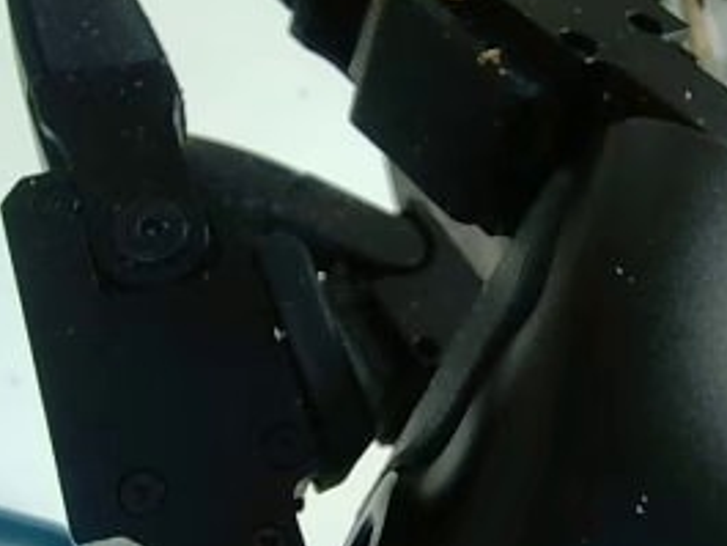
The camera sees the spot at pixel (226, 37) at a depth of 39.2cm.
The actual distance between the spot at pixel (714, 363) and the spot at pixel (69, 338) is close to 5.5cm.
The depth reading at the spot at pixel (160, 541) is 6.8cm.
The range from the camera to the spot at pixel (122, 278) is 7.7cm.
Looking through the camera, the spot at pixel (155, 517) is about 6.9cm away.
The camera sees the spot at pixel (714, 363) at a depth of 6.1cm.
